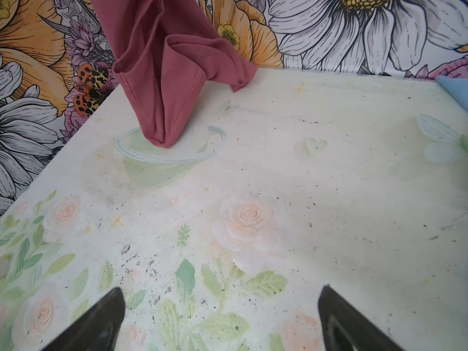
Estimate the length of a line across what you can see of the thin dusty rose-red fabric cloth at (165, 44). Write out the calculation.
Real size ≈ 19.6 cm
Edges: (120, 82), (203, 13)
Size in the image = √((203 − 120)² + (82 − 13)²) = 108 px
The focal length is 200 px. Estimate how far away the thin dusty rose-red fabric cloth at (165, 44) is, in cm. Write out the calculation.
Distance = focal length × real size ÷ size in the image = 200 × 19.6 ÷ 108 = 36.3 cm
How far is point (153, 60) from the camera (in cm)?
37.7
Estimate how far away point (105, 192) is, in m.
0.407
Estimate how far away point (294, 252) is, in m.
0.266
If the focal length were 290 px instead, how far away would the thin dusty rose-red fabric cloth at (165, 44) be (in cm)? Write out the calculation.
Distance = focal length × real size ÷ size in the image = 290 × 19.6 ÷ 108 = 52.6 cm
